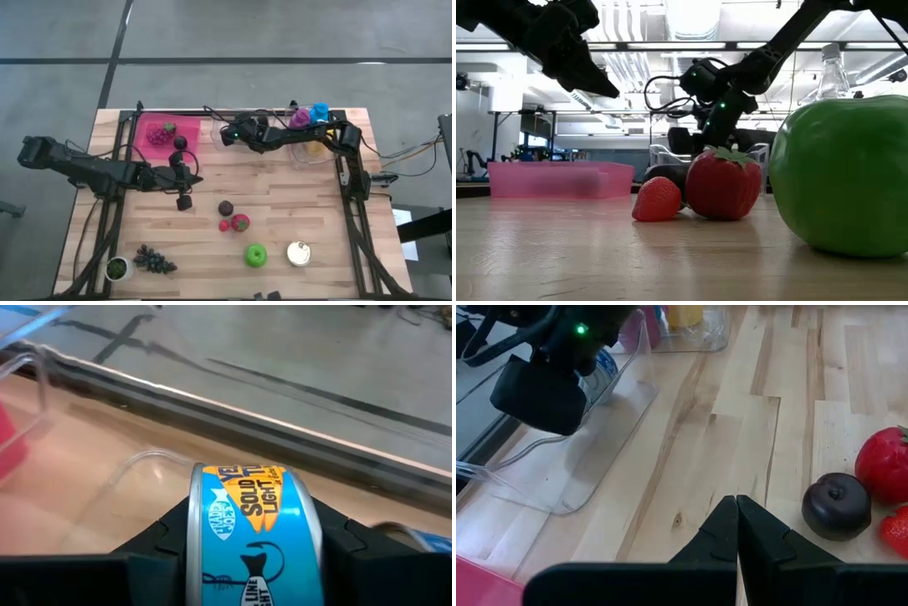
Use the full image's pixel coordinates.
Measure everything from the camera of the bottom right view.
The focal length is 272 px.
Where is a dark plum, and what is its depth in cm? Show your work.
Position in the image: (836, 504)
Endpoints: (811, 529), (863, 486)
Apparent span = √((863 - 811)² + (529 - 486)²) = 67 px
Actual span ≈ 5.7 cm
Depth = focal length × actual span / apparent span = 272 × 5.7 / 67 = 23.1 cm
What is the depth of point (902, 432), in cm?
23.9
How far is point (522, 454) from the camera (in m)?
0.354
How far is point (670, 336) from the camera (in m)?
0.483
